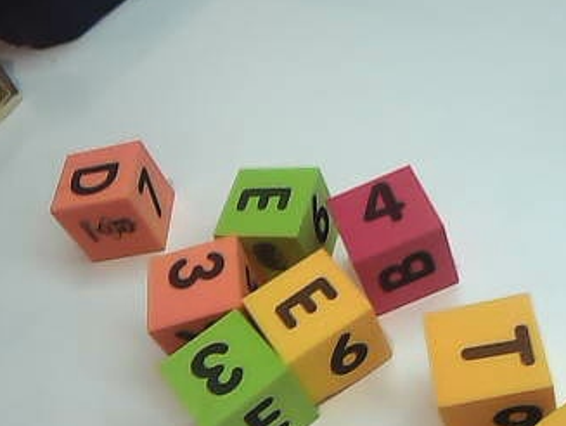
> Is pixel (549,87) further back in the scene than pixel (469,366)?
[A] No [B] Yes
[B] Yes
> Tell me which of pixel (66,385) and pixel (168,30) is more distant from the lens.
[A] pixel (168,30) [B] pixel (66,385)
[A] pixel (168,30)
> Compute the depth of pixel (35,253) in camera coordinates.
[A] 555 mm [B] 308 mm
[A] 555 mm
> Need the closer of pixel (537,206) and pixel (457,45) to the camera.
[A] pixel (537,206) [B] pixel (457,45)
[A] pixel (537,206)
